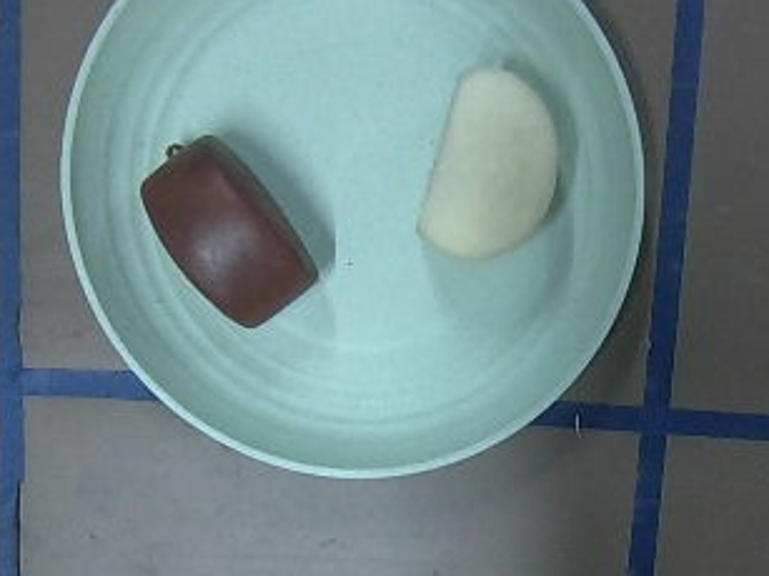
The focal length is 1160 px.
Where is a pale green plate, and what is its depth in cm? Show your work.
Pixel: (309, 26)
Opposite edges: (61, 180), (642, 180)
Span in pixels = 642 - 61 = 581 px
True span ≈ 20.0 cm
Depth = focal length × true span / span in pixels = 1160 × 20.0 / 581 = 39.9 cm
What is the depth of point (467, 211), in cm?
39.0
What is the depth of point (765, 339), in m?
0.43
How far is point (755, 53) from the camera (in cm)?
41.9
